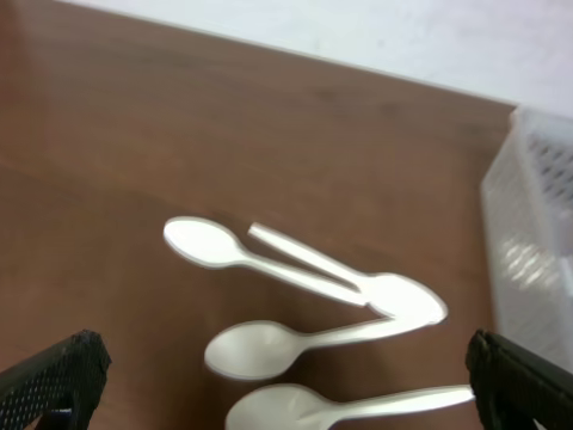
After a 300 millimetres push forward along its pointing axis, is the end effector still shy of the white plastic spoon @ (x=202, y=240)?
No.
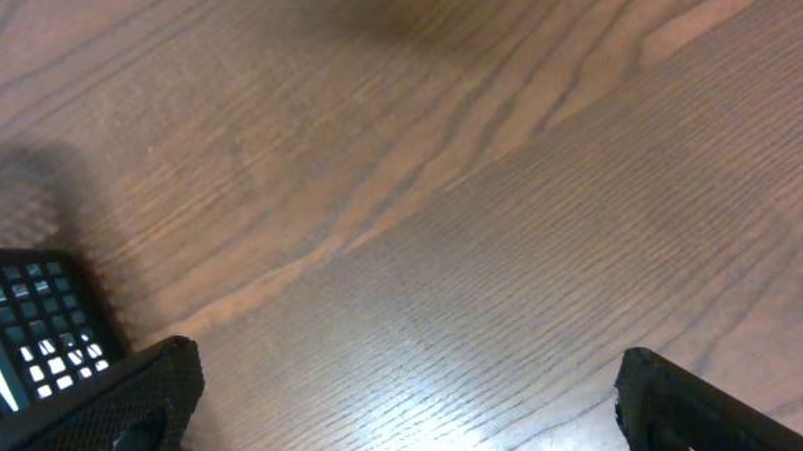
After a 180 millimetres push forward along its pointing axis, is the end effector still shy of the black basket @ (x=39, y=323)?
No.
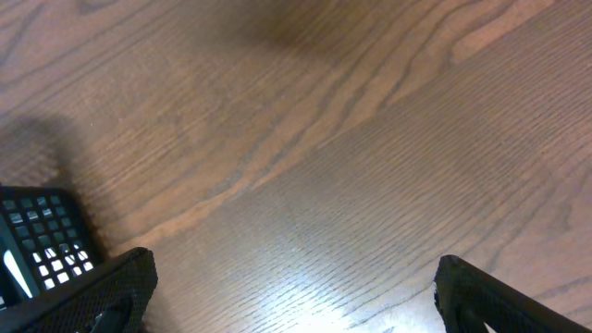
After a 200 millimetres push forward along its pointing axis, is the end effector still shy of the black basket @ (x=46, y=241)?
No.
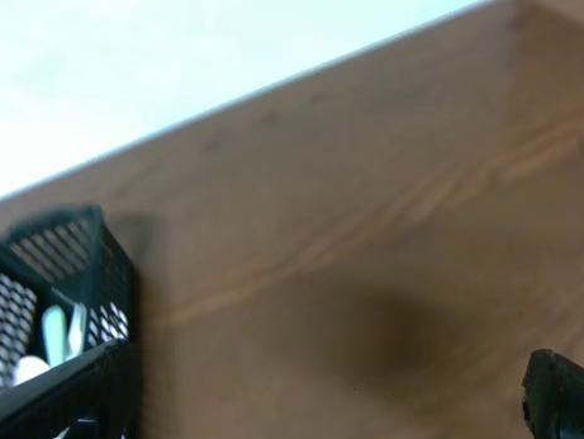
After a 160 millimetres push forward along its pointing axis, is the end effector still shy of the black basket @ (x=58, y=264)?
Yes.
